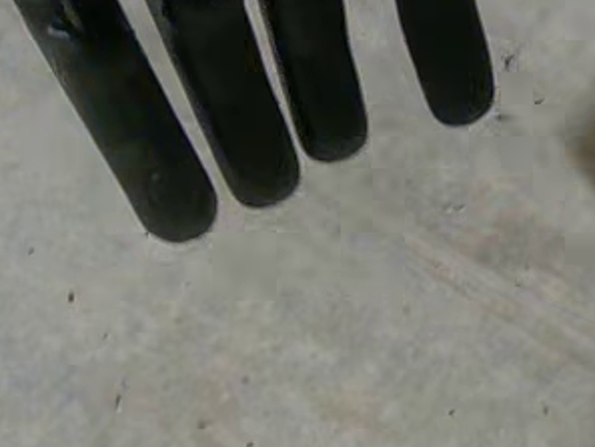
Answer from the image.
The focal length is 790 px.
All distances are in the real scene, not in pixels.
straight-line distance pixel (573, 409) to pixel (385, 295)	13.5 centimeters.
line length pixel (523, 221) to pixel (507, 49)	11.7 centimeters.
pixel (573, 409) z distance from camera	45.8 centimeters.
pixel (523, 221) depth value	48.6 centimeters.
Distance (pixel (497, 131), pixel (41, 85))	28.8 centimeters.
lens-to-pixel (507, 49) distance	51.2 centimeters.
